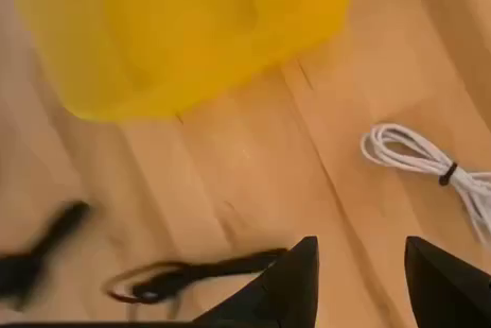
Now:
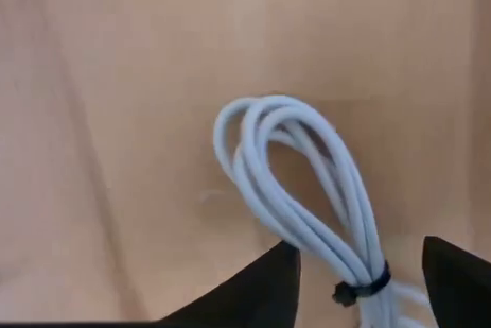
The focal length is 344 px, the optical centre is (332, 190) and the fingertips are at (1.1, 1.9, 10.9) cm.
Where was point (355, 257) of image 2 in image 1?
[437, 163]
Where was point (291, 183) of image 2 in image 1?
[399, 150]
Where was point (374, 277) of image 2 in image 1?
[449, 166]
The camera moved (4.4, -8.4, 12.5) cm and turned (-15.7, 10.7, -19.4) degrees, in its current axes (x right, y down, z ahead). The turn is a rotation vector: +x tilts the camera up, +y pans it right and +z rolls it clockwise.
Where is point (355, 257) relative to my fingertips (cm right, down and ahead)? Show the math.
Same point in image 1: (437, 163)
Lens distortion: small
Without the rotation = (437, 163) rotated by (15.7, -10.7, 19.4) degrees = (393, 95)
Disparity in y = 95 - 257 = -162 px
Pixels from centre = 95 - 190 = -95 px
Depth = (focal length * move down - pixels from centre * move ahead) / disparity = (344 * (-8.4) - (-95) * 12.5) / (-162) = (-2889.6 - (-1187.5)) / (-162) = -1702.1 / (-162) = 10.5 cm
Right of the camera = (x - centre x) * depth / focal length = (355 - 332) * 10.5 / 344 = 0.7 cm
Down from the camera = (y - centre y) * depth / focal length = (257 - 190) * 10.5 / 344 = 2.0 cm
Offset = (right, down, depth) - fingertips = (0.7, 2.0, 10.5) - (1.1, 1.9, 10.9) = (-0.4, 0.1, -0.4) cm
Between the fingers? yes
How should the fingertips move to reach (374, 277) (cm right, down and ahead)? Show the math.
Same point in image 1: (449, 166)
Lens distortion: small
Without the rotation = (449, 166) rotated by (15.7, -10.7, 19.4) degrees = (402, 103)
Disparity in y = 103 - 277 = -174 px
Pixels from centre = 103 - 190 = -87 px
Depth = (focal length * move down - pixels from centre * move ahead) / disparity = (344 * (-8.4) - (-87) * 12.5) / (-174) = (-2889.6 - (-1087.5)) / (-174) = -1802.1 / (-174) = 10.4 cm
Right of the camera = (x - centre x) * depth / focal length = (374 - 332) * 10.4 / 344 = 1.3 cm
Down from the camera = (y - centre y) * depth / focal length = (277 - 190) * 10.4 / 344 = 2.6 cm
Offset = (right, down, depth) - fingertips = (1.3, 2.6, 10.4) - (1.1, 1.9, 10.9) = (0.2, 0.7, -0.5) cm
Between the fingers? yes
